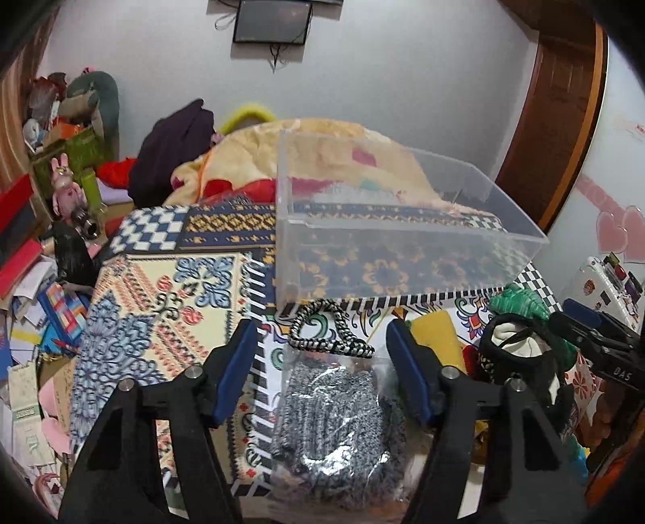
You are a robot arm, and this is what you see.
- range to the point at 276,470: 0.094 m
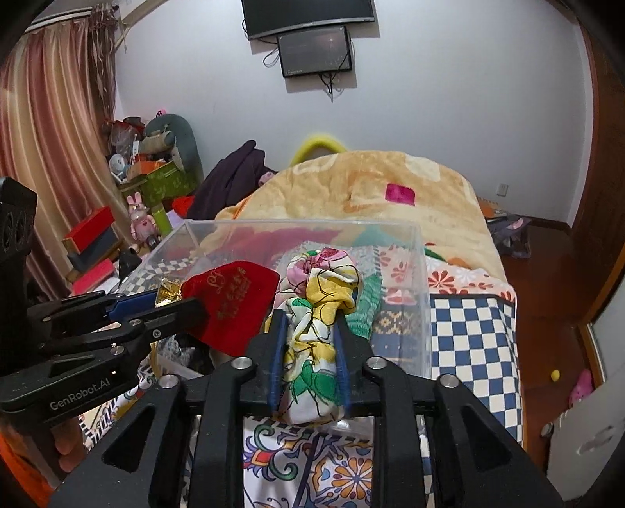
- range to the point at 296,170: 0.765 m
